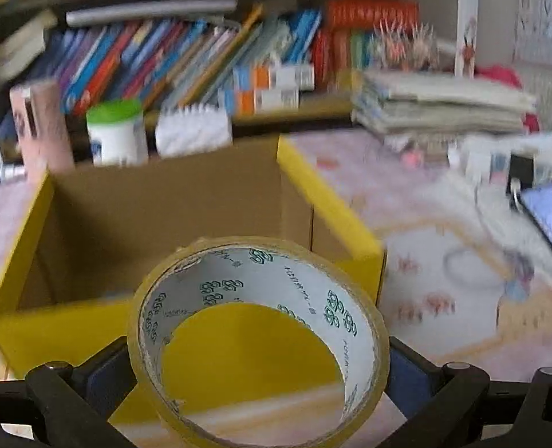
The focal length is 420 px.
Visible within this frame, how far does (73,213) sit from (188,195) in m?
0.120

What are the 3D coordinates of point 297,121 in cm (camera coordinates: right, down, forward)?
(4.3, -20.1, 82.2)

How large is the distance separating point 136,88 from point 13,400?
767 mm

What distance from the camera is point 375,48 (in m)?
0.804

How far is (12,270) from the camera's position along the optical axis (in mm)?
246

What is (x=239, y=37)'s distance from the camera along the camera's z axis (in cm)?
75.0

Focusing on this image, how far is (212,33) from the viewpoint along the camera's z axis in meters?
0.743

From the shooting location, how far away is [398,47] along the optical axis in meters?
0.798

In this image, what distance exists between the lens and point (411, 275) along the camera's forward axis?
0.422 m

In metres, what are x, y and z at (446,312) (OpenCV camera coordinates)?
(0.160, 0.081, 0.373)

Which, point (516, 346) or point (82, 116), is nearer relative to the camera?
point (516, 346)

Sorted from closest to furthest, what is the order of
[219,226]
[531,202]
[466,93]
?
1. [219,226]
2. [531,202]
3. [466,93]

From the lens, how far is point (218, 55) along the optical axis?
2.495 feet

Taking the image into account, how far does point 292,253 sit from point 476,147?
1.836 ft

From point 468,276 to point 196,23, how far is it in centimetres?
62.9

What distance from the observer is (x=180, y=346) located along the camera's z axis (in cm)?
23.9

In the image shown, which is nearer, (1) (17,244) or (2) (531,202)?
(1) (17,244)
